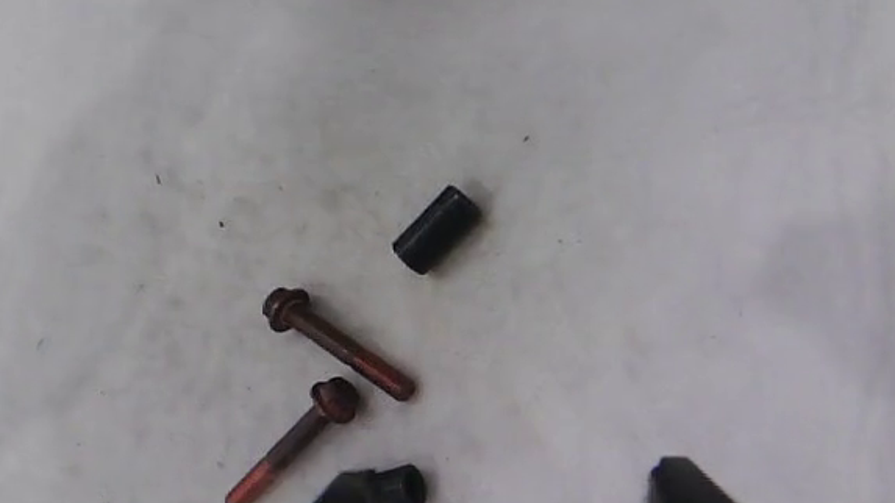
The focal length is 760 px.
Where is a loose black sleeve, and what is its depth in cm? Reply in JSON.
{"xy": [435, 228], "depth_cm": 28.6}
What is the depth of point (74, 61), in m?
0.401
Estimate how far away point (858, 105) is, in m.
0.250
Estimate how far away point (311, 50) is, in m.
0.341
